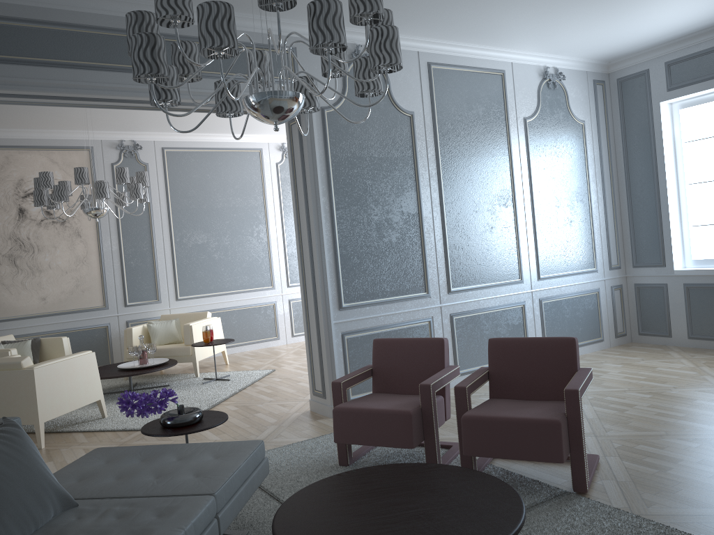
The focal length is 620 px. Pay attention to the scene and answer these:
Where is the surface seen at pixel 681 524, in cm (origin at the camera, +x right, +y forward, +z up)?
(124, 236, -102)

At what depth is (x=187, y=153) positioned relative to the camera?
24.7 feet

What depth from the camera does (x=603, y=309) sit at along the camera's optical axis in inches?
232

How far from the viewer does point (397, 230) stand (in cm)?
466

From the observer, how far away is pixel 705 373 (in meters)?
4.61

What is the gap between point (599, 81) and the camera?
5996mm

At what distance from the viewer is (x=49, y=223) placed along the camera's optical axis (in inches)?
264

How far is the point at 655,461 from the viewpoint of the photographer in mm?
3005

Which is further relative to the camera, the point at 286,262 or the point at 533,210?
the point at 286,262

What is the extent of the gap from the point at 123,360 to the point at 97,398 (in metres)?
2.32

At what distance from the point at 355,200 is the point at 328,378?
1281 millimetres

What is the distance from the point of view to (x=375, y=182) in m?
4.57

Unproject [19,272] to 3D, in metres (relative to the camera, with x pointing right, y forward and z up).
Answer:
(-3.57, 6.54, -0.17)

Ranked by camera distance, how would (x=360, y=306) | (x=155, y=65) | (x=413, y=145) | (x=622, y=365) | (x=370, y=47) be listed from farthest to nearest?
(x=622, y=365) → (x=413, y=145) → (x=360, y=306) → (x=370, y=47) → (x=155, y=65)

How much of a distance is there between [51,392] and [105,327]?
106 inches

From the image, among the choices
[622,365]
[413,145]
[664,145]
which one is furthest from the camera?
[664,145]

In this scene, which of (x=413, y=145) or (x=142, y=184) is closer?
(x=413, y=145)

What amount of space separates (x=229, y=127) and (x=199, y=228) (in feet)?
4.20

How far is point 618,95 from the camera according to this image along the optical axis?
600 centimetres

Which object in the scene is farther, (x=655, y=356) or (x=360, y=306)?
(x=655, y=356)

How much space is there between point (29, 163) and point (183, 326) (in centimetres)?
239

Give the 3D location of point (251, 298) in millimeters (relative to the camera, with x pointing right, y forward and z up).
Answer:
(-1347, 7884, -533)

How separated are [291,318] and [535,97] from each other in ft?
14.0
